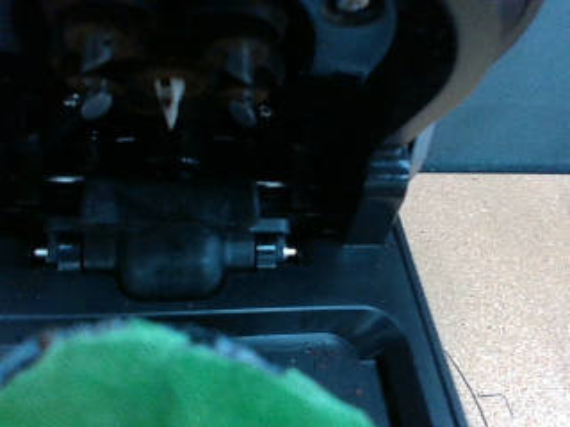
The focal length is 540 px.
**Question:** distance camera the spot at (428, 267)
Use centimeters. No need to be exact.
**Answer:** 49 cm.

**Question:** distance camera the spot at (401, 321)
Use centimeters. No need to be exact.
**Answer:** 13 cm.

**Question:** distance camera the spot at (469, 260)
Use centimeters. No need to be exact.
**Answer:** 50 cm.

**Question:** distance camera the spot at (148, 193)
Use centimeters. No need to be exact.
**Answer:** 10 cm.

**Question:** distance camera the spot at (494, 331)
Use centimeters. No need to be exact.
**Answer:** 46 cm.

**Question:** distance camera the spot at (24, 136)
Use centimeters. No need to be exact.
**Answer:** 13 cm.

